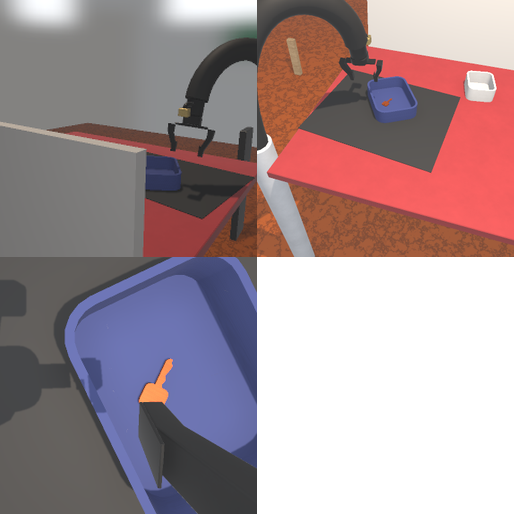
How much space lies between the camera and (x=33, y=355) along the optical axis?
7.60 inches

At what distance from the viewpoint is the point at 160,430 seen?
0.319ft

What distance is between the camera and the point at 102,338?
20.3cm

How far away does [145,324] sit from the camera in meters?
0.211

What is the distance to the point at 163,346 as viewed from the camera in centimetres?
21.8

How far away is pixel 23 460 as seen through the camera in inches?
8.09
